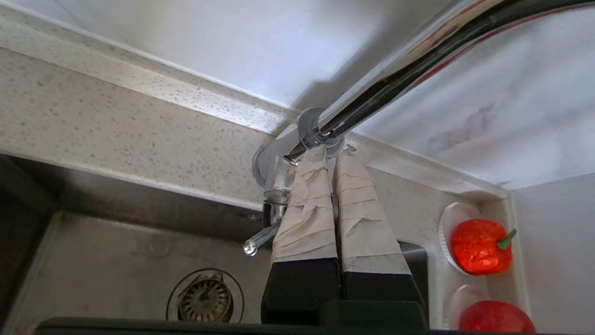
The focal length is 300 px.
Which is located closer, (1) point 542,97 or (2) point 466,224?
(1) point 542,97

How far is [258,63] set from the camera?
0.268 m

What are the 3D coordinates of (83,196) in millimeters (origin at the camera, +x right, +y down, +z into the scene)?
(-248, 30, 349)

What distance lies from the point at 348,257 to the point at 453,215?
0.423 meters

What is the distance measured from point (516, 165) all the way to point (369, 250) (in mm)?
394

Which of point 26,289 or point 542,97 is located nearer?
point 542,97

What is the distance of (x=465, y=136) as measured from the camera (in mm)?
331

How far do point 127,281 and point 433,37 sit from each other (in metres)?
0.462

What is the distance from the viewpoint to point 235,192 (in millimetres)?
324

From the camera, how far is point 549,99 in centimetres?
26.1

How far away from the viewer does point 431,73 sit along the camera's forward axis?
0.535 feet

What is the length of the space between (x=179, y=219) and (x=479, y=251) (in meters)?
0.398

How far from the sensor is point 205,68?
0.279 meters

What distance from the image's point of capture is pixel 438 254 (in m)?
0.417

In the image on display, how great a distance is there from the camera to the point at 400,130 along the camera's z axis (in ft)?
1.094

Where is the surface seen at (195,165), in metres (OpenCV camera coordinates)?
(-0.105, -0.005, 0.314)
